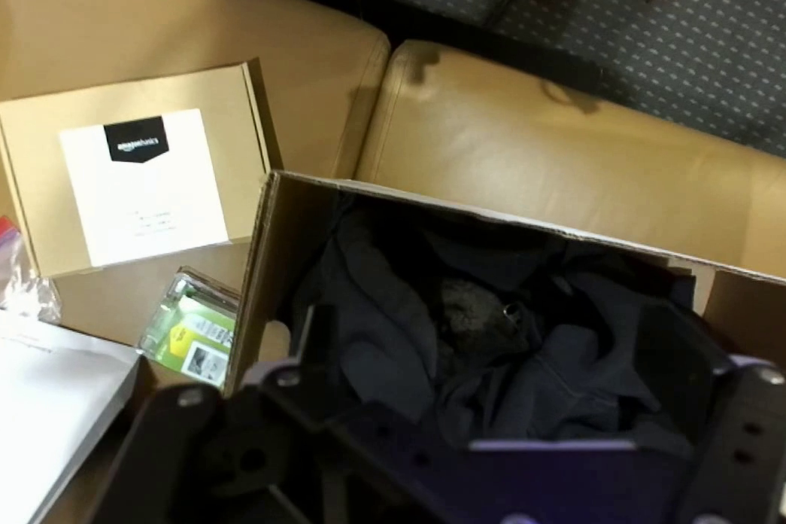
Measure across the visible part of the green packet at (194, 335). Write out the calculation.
Actual size ≈ 9.5 cm
Endpoints: (176, 371), (220, 284)
Size in pixels = √((220 - 176)² + (371 - 284)²) = 97 px
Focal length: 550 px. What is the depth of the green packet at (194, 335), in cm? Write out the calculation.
Distance from the camera = focal length × actual size / size in pixels = 550 × 9.5 / 97 = 53.9 cm
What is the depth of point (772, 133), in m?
1.089
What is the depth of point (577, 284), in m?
0.362
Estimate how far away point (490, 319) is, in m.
0.411
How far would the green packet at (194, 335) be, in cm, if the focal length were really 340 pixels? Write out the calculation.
Distance from the camera = focal length × actual size / size in pixels = 340 × 9.5 / 97 = 33.3 cm
